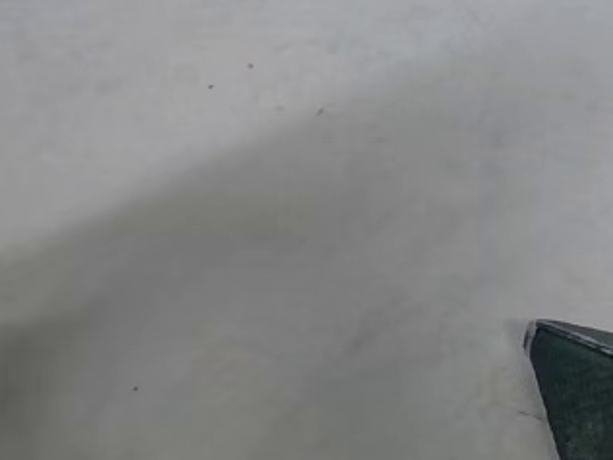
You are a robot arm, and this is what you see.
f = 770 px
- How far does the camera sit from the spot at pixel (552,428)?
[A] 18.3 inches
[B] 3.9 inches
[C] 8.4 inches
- B
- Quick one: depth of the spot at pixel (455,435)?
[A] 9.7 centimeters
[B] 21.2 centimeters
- A
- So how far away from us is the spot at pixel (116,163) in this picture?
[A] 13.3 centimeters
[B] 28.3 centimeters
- A
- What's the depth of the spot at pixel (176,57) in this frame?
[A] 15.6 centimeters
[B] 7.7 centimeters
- A
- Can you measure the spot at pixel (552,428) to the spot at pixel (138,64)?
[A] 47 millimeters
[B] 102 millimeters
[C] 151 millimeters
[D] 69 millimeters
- B
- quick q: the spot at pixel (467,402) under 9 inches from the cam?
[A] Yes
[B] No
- A
